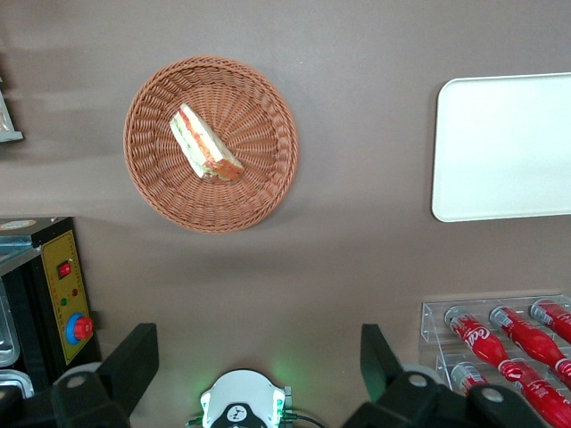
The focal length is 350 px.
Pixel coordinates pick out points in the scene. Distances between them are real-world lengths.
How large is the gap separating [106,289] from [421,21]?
77.7cm

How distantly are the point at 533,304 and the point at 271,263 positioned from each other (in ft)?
1.872

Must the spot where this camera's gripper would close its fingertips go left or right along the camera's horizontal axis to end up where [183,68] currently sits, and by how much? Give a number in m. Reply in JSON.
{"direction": "left", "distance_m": 0.153}

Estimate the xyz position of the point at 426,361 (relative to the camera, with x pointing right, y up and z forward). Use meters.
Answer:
(0.308, -0.319, 0.768)

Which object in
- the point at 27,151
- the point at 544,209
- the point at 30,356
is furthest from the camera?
the point at 544,209

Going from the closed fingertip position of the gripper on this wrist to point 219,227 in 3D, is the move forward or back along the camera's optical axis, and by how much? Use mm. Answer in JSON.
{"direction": "forward", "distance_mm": 457}

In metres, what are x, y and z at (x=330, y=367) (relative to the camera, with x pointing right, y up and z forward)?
(0.095, -0.332, 0.768)

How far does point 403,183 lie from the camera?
0.664 meters

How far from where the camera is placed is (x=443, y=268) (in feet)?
2.340

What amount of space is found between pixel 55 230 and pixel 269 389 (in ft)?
1.716

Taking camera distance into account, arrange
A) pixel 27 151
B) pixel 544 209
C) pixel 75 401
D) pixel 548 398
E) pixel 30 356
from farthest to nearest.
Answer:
pixel 544 209 → pixel 27 151 → pixel 30 356 → pixel 548 398 → pixel 75 401

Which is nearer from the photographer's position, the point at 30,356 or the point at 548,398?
the point at 548,398

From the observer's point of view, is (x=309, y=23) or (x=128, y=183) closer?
(x=309, y=23)

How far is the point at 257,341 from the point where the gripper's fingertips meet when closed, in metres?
0.620

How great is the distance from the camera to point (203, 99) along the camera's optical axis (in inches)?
23.50

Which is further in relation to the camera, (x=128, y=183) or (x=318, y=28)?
(x=128, y=183)

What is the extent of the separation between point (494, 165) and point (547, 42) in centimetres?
22.2

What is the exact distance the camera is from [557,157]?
65.8 cm

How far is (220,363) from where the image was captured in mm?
755

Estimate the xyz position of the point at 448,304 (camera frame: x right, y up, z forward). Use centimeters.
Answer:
(34.1, -18.3, 73.3)

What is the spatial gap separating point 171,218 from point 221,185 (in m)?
0.108

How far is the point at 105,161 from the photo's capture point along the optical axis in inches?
24.96

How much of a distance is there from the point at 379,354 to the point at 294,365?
70.0 cm

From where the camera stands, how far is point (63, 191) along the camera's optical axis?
0.646m

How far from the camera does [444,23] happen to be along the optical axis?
0.592m

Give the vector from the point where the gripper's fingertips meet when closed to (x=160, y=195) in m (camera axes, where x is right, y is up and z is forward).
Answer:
(-0.216, 0.093, 0.453)

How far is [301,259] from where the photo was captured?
697 millimetres
